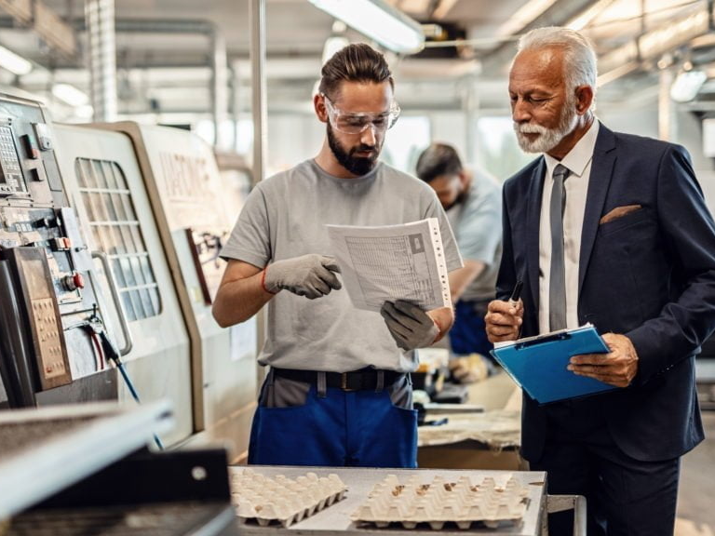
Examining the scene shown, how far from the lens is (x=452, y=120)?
15.7 meters

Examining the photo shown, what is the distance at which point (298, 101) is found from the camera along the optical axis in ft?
46.5

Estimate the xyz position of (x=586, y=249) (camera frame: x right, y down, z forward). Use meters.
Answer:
(0.50, -0.04, 2.18)

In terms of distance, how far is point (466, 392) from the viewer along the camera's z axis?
4185 mm

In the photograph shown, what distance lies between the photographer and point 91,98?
477 centimetres

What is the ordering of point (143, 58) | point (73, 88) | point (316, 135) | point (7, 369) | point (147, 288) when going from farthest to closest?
1. point (316, 135)
2. point (143, 58)
3. point (73, 88)
4. point (147, 288)
5. point (7, 369)

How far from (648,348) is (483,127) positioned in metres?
14.2

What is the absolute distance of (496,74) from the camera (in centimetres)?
1242

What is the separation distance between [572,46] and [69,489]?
164 centimetres

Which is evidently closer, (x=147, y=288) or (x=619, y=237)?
(x=619, y=237)

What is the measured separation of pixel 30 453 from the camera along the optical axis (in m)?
0.74

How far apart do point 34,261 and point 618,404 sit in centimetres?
130

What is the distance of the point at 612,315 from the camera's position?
2.18 m

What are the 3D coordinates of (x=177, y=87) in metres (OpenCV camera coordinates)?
(-2.60, -2.61, 14.02)

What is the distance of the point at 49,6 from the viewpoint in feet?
31.6

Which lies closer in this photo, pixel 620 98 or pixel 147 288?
pixel 147 288

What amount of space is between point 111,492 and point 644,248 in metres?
1.49

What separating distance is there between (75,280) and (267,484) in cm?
91

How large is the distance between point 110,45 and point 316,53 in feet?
25.6

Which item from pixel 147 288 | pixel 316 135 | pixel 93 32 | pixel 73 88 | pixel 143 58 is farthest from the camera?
pixel 316 135

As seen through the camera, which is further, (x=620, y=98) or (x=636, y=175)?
(x=620, y=98)

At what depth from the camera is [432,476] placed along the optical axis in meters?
1.92

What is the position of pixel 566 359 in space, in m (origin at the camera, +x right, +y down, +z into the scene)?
(0.44, 0.19, 2.06)
